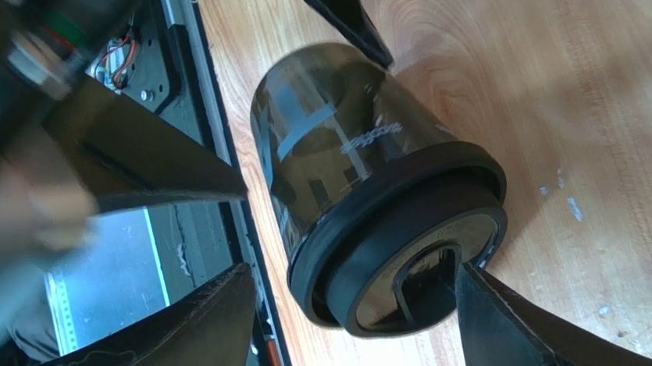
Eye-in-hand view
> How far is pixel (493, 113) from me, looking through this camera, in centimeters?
Approximately 20.5 centimeters.
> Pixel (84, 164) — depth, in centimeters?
Roughly 16.8 centimeters from the viewpoint.
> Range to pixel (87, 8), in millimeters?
It's about 106 millimeters away.
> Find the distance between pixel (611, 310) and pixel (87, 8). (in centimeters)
My estimate is 18.4 centimeters.
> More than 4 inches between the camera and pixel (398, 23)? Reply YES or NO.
YES
